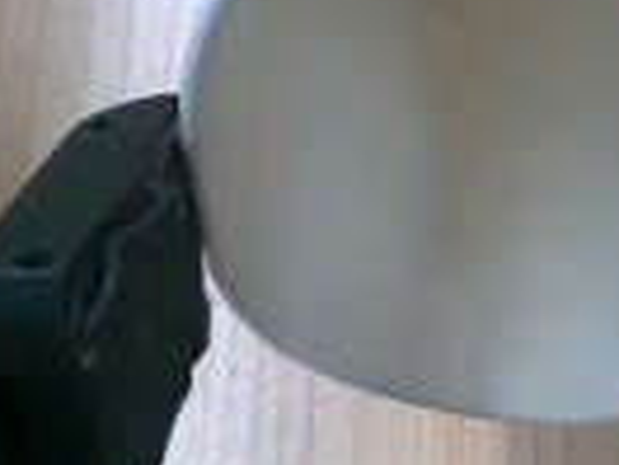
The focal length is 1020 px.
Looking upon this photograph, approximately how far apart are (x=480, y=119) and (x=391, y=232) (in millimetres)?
15

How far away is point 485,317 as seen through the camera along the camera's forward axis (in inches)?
3.88

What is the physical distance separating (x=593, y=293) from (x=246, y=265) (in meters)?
0.034

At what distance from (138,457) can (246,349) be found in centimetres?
11.7

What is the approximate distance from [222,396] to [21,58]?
0.085m

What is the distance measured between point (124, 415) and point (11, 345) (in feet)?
0.040

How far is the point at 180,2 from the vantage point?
0.721ft

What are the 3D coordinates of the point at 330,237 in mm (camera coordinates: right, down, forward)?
(2, 0, 98)

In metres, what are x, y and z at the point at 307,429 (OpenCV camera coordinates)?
(0.000, 0.038, 0.201)

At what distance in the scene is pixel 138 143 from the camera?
0.096 meters

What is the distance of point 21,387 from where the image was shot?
80mm

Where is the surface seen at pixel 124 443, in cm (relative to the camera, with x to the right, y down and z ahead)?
(-1.5, 1.7, 8.6)

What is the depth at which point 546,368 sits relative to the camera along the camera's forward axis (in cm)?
10.0

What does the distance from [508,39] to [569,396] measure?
0.127 feet

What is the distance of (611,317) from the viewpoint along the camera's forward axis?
0.095 m

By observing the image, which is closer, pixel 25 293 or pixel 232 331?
pixel 25 293

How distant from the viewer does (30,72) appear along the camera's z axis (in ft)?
0.736

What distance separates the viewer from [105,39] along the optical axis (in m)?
0.222

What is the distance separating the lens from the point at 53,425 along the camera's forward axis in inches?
3.18
